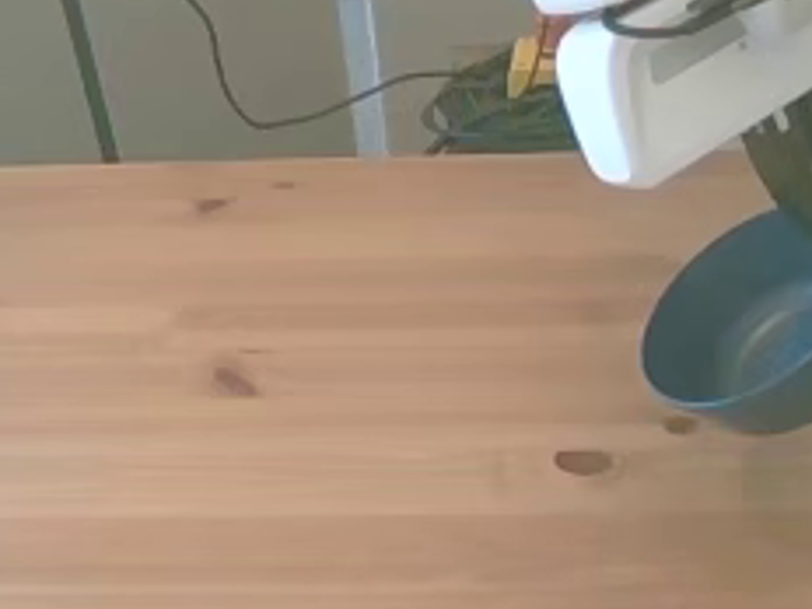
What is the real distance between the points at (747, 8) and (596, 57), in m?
0.084
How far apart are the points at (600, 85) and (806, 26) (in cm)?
11.2
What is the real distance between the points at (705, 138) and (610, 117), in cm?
5.0
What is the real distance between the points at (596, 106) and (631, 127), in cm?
1.7
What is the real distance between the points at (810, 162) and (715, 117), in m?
0.061
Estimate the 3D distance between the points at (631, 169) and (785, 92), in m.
0.088
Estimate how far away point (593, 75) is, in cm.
57.8
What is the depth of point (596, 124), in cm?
59.0
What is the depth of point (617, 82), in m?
0.577
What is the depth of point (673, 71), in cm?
59.5
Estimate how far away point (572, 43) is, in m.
0.591
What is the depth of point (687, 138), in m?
0.599
